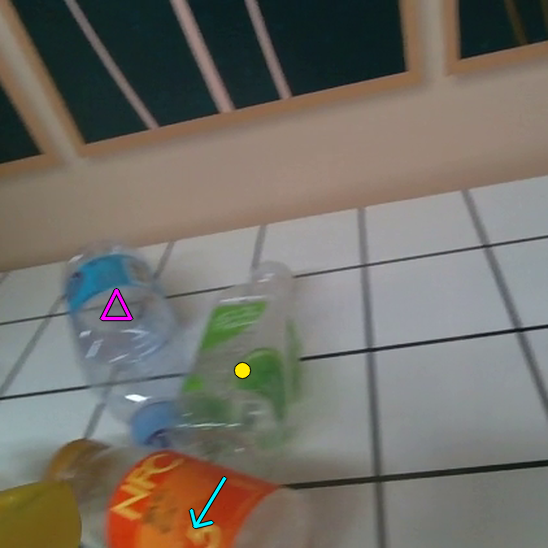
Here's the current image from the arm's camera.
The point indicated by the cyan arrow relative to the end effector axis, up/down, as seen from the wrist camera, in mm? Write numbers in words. down: one hundred two millimetres
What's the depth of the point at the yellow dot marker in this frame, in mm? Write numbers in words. two hundred eighty-eight millimetres
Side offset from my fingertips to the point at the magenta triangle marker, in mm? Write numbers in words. left: one hundred forty-three millimetres
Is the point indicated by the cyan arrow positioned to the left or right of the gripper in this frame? left
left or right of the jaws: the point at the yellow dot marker left
